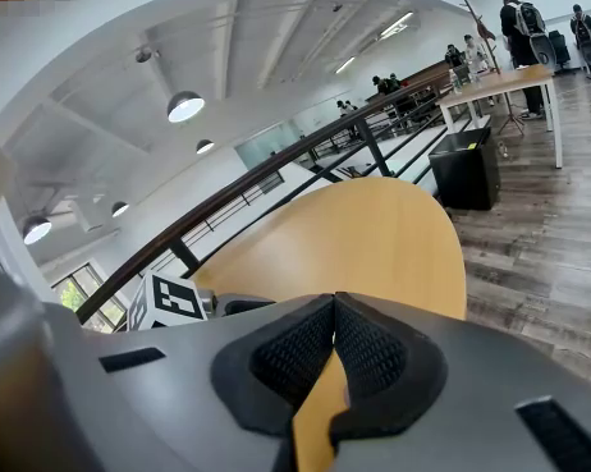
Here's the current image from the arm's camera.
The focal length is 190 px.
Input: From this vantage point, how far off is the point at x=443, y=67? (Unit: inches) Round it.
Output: about 125 in
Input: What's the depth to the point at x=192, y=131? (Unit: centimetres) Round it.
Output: about 522 cm
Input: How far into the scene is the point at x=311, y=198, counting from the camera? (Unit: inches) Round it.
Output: about 32 in
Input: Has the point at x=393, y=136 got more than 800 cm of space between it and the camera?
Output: no
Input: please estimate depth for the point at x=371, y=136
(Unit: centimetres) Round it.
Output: about 115 cm
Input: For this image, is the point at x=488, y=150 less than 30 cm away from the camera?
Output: no
